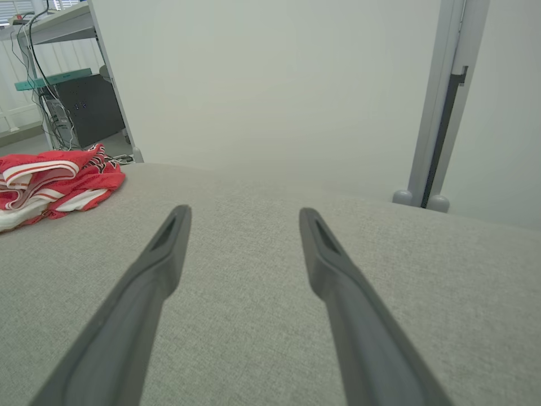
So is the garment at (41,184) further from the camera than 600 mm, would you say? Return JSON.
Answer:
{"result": false}
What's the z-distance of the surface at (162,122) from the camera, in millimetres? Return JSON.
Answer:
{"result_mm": 932}
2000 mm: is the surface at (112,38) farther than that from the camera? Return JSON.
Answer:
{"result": false}
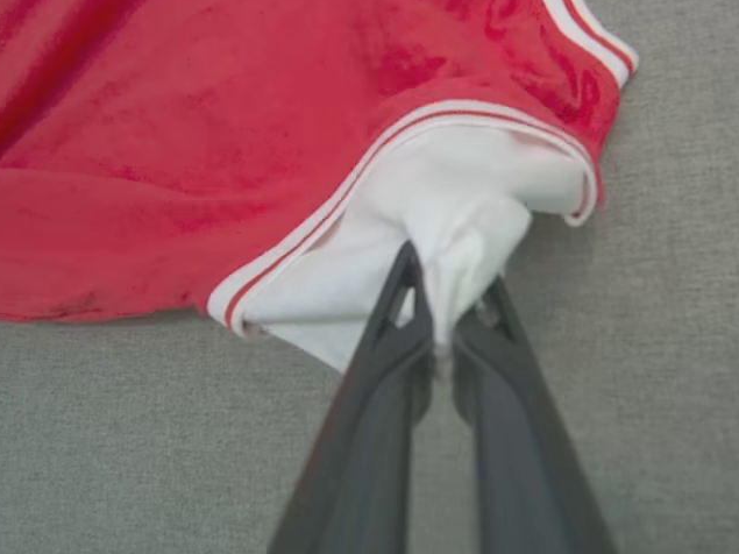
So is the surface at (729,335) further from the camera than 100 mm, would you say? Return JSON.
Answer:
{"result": true}
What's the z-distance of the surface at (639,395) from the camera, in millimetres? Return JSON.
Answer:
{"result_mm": 170}
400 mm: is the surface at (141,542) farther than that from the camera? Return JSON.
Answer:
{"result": false}
